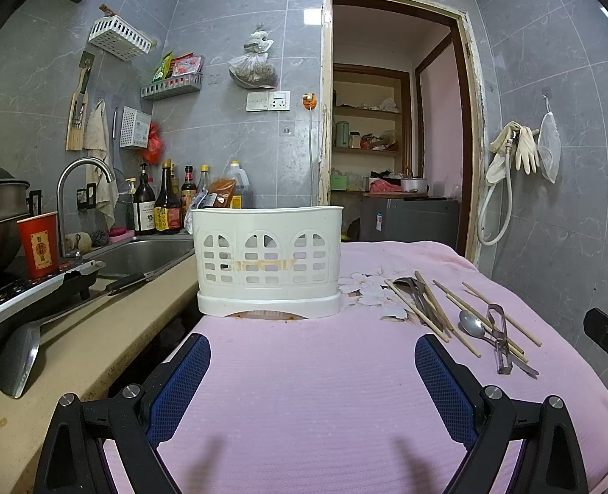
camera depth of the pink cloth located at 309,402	163 millimetres
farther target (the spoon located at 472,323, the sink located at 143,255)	the sink
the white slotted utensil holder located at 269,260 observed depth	287 millimetres
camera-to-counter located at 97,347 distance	194 millimetres
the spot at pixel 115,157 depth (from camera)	727 millimetres
